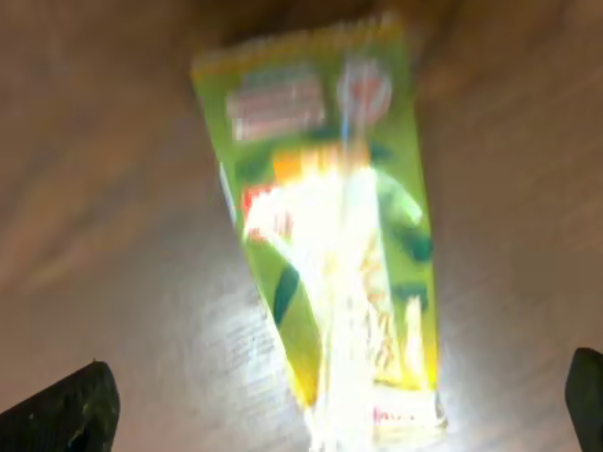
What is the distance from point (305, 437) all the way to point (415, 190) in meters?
0.132

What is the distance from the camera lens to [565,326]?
17.2cm

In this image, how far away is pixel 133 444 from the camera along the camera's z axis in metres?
0.203

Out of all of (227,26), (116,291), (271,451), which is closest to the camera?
(227,26)

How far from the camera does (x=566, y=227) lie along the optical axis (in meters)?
0.160

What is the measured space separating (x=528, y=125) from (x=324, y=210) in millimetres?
83

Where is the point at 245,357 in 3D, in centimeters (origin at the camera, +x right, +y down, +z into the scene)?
(-2.3, 5.5, 18.5)

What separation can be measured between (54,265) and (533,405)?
20.6cm

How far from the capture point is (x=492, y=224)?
161 mm

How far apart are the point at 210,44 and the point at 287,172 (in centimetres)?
5.9

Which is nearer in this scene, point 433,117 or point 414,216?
point 414,216

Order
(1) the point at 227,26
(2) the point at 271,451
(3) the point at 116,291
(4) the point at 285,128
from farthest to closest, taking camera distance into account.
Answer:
(2) the point at 271,451, (3) the point at 116,291, (1) the point at 227,26, (4) the point at 285,128

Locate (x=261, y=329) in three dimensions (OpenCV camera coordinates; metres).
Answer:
(-0.016, 0.042, 0.181)

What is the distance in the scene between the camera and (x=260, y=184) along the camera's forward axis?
0.121 meters

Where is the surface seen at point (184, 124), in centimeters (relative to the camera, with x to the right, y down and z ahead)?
(-4.0, -3.5, 15.6)

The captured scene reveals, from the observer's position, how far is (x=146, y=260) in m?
0.174

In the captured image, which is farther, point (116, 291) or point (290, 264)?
point (116, 291)

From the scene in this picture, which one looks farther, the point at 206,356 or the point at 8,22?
the point at 206,356

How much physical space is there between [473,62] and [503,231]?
62mm

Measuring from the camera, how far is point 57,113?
15.8 cm

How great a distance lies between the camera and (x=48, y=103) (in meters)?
0.157

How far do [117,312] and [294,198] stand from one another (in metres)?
0.102

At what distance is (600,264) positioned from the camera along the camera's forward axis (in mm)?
163
